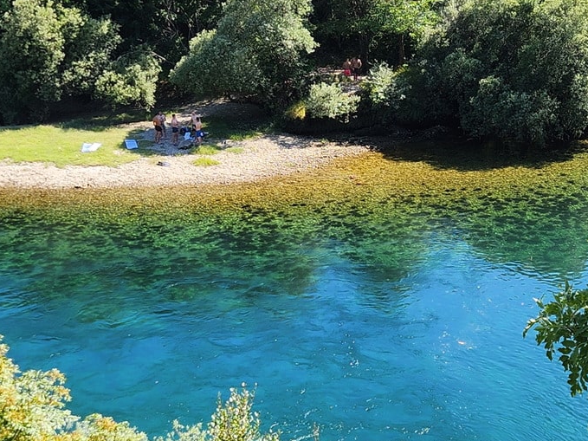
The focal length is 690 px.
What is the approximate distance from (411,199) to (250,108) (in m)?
20.8

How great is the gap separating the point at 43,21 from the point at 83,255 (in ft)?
79.1

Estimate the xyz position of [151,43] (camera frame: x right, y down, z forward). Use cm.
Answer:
(-1176, -1457, 5790)

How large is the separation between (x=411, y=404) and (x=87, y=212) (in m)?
24.0

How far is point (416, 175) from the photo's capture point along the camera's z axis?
4398cm

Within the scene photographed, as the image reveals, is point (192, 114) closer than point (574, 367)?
No

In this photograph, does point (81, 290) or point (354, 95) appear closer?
point (81, 290)

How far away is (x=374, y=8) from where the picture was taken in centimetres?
5405

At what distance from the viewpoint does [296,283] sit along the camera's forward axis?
3076cm

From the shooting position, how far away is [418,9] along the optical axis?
53.4 metres

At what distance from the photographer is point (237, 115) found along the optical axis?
181ft

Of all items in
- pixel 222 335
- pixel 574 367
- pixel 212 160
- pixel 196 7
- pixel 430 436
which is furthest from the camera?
pixel 196 7

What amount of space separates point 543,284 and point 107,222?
892 inches

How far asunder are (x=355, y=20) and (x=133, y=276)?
3232 centimetres

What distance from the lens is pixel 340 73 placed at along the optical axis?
186 feet

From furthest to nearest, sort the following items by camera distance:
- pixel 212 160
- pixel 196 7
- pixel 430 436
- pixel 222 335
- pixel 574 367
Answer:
pixel 196 7
pixel 212 160
pixel 222 335
pixel 430 436
pixel 574 367

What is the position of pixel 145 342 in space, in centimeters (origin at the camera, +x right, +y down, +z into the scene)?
(-558, 459, 2617)

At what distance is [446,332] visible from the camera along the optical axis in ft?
86.5

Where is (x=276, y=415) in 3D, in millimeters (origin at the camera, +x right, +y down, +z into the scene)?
(-528, 6067, 21541)

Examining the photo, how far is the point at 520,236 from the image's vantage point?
112 ft

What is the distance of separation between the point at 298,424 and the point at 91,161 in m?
30.3

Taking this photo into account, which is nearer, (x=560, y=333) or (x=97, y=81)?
(x=560, y=333)

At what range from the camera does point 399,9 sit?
52900mm
